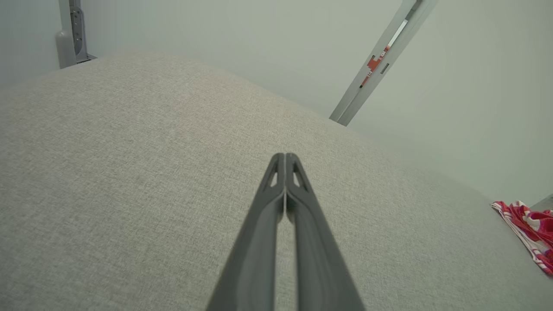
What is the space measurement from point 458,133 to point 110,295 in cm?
99.6

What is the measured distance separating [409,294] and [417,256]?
5.4 cm

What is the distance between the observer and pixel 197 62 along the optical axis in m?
0.447

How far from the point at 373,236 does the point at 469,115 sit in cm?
74.6

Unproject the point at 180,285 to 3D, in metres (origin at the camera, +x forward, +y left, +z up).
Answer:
(0.152, 0.071, -0.101)

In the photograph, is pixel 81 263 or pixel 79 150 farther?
pixel 79 150

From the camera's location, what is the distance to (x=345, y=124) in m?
0.799

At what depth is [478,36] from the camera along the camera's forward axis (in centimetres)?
57.4

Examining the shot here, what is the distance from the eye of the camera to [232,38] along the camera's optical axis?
689 millimetres

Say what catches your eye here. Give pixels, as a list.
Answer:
- garment (529, 226)

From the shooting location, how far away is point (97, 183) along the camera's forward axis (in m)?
0.175

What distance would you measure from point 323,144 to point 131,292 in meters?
0.304

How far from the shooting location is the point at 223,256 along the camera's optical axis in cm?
17.3

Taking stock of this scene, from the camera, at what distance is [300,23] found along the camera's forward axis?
635 mm

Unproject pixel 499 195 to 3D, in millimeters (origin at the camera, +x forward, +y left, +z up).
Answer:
(864, -965, -202)

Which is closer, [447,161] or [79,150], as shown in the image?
[79,150]

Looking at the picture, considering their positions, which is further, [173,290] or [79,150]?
[79,150]

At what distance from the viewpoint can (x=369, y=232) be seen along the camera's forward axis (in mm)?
250
